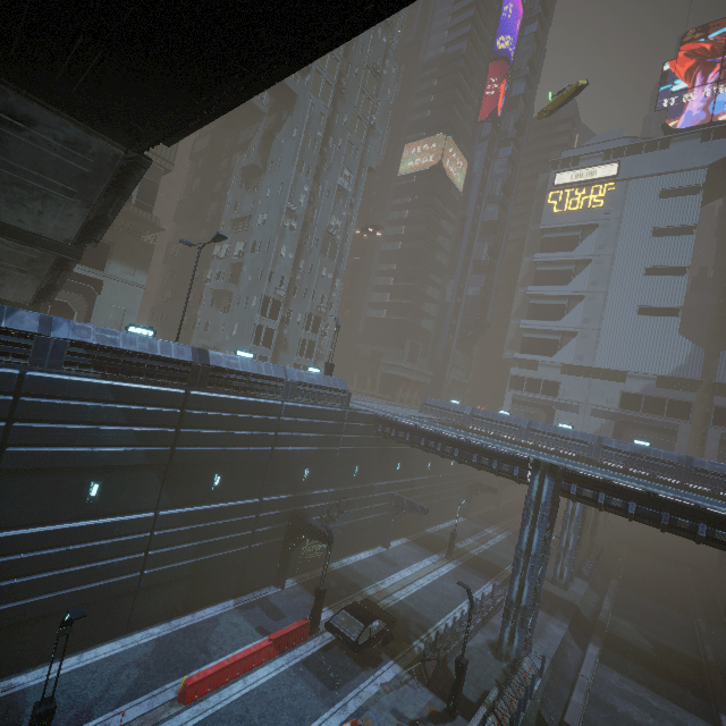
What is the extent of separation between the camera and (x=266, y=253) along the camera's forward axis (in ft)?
121

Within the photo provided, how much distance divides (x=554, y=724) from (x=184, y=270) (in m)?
52.4

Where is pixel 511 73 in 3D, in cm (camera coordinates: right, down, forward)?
(2717, -5320, 6662)

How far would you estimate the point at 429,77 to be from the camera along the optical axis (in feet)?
211

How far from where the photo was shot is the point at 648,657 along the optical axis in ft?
88.3

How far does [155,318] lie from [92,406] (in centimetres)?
3712

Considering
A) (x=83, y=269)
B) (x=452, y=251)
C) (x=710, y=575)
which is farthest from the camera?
(x=452, y=251)

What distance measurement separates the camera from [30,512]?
1400 cm

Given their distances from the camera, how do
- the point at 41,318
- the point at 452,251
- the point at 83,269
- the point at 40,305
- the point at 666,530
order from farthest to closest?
1. the point at 452,251
2. the point at 83,269
3. the point at 40,305
4. the point at 666,530
5. the point at 41,318

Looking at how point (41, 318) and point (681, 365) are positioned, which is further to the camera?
point (681, 365)

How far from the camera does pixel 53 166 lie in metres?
13.2

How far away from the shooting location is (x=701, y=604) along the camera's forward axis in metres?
38.5

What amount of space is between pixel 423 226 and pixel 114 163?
5257cm

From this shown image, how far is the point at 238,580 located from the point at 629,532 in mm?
63057

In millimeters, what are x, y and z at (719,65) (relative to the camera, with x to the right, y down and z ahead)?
(51475, -42964, 52375)

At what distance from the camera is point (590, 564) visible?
38.8 meters

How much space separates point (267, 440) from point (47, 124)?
16.6 metres

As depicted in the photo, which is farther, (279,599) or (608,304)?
(608,304)

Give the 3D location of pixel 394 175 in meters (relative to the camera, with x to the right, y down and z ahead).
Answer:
(5.55, -33.39, 64.56)

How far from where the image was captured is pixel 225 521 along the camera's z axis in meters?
20.4

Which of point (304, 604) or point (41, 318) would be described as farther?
point (304, 604)

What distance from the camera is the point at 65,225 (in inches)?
606

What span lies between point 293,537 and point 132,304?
979 inches
